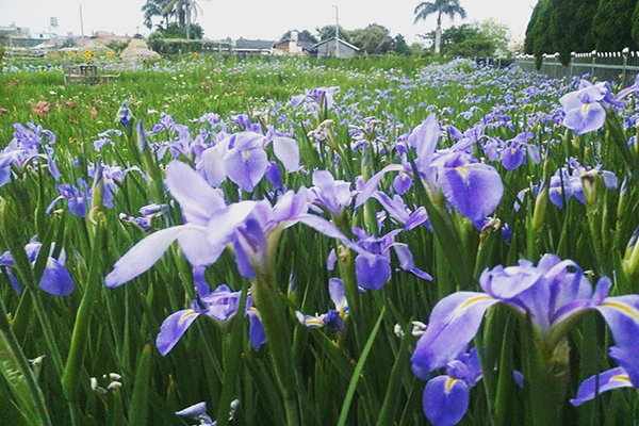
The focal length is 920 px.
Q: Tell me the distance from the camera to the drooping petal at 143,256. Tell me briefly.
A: Approximately 45.7 cm.
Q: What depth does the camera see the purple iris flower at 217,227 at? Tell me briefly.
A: That's 46.0 cm.
